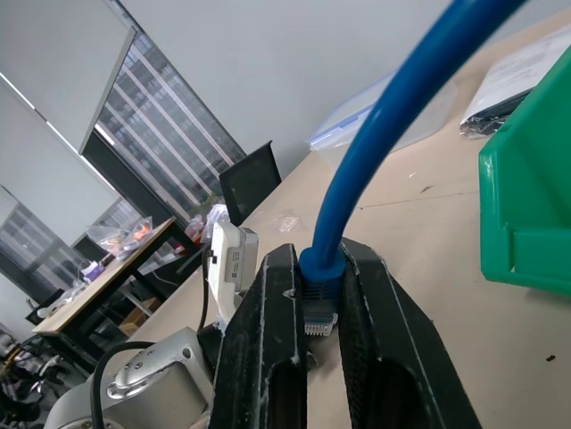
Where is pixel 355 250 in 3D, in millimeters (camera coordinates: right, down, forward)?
(17, 8, 82)

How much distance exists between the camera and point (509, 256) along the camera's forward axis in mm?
150

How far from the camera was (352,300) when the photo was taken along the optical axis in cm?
6.9

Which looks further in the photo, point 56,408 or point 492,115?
point 492,115

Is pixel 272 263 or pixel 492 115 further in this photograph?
pixel 492 115

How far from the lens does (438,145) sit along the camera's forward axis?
392 mm

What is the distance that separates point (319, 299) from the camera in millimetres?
81

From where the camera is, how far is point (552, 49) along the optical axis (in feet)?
1.082

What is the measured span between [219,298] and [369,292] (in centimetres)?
16.5

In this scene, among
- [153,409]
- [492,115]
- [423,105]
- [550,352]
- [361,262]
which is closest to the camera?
[423,105]

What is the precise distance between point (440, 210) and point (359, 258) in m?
0.243

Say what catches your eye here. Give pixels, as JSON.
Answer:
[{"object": "blue cable", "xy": [374, 151]}]

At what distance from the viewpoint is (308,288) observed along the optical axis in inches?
3.13

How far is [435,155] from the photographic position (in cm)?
37.4

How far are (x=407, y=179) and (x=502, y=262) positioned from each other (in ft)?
0.776

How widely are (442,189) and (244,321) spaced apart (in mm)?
296

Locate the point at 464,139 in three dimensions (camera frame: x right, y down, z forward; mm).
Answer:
(189, -78, 360)

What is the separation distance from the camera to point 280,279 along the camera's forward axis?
0.240ft
